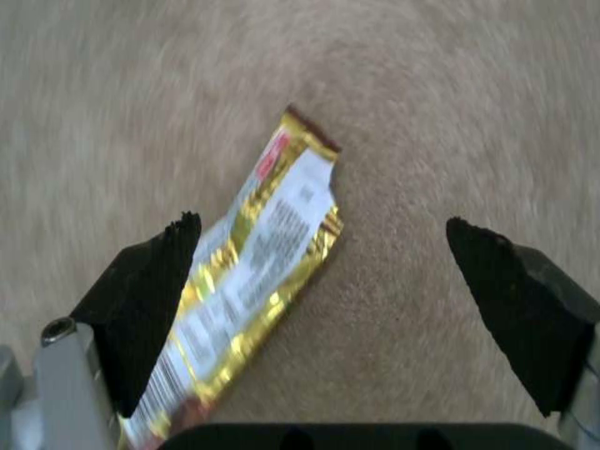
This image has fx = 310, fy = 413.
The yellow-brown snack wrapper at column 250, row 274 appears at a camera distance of 21cm.
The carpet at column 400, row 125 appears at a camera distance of 26cm.
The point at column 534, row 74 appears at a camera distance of 27cm.
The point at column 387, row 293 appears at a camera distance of 22cm.
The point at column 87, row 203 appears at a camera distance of 24cm.
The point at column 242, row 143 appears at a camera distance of 25cm.
